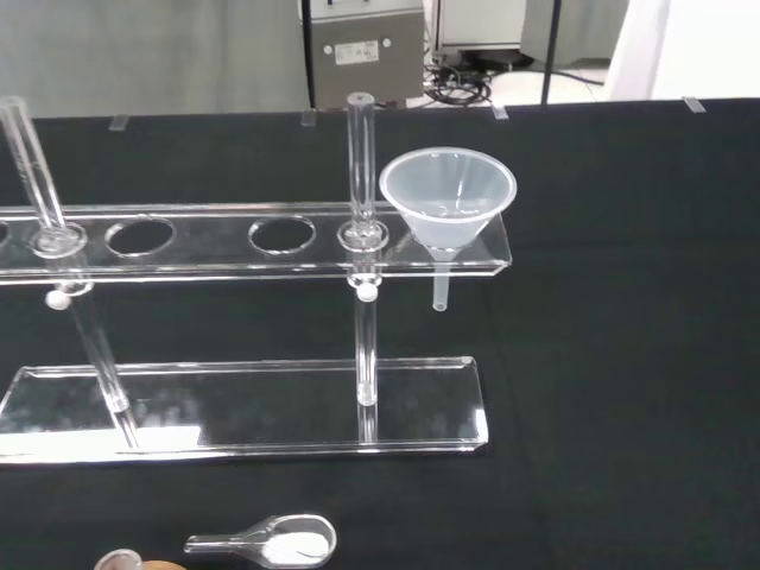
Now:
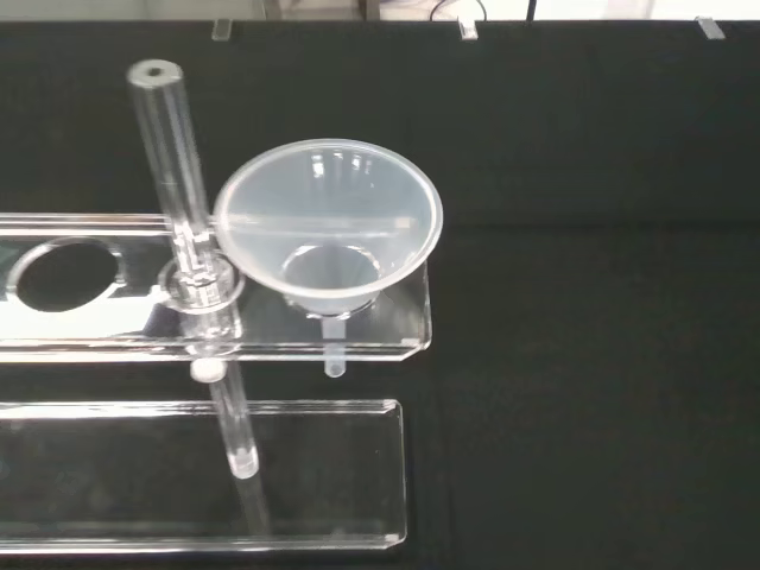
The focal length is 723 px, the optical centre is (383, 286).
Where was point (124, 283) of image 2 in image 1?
[315, 239]
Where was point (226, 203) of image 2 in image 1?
[384, 180]
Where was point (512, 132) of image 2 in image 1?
[541, 182]
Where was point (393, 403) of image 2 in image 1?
[469, 358]
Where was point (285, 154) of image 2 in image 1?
[414, 156]
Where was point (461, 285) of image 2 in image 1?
[512, 285]
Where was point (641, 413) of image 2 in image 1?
[655, 364]
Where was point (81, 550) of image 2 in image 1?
[258, 451]
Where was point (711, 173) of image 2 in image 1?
[700, 206]
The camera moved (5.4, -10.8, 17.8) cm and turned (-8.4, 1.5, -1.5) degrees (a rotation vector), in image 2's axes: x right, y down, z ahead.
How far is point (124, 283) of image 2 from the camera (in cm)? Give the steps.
Same point in image 1: (315, 239)
Lens distortion: small
With the camera's turn undone = (315, 239) rotated by (8.4, -1.5, 1.5) degrees = (297, 128)
Shift in x = 297 - 124 = 173 px
Pixels from centre = 297 - 383 = -86 px
Depth = (focal length * move right - pixels from centre * move ahead) / shift = (723 * 5.4 - (-86) * 17.8) / 173 = (3904.2 - (-1530.8)) / 173 = 5435 / 173 = 31.4 cm
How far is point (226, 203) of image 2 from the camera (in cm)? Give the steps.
Same point in image 1: (384, 180)
Lens distortion: small
With the camera's turn undone = (384, 180) rotated by (8.4, -1.5, 1.5) degrees = (369, 68)
Shift in x = 369 - 226 = 143 px
Pixels from centre = 369 - 383 = -14 px
Depth = (focal length * move right - pixels from centre * move ahead) / shift = (723 * 5.4 - (-14) * 17.8) / 143 = (3904.2 - (-249.2)) / 143 = 4153.4 / 143 = 29.0 cm
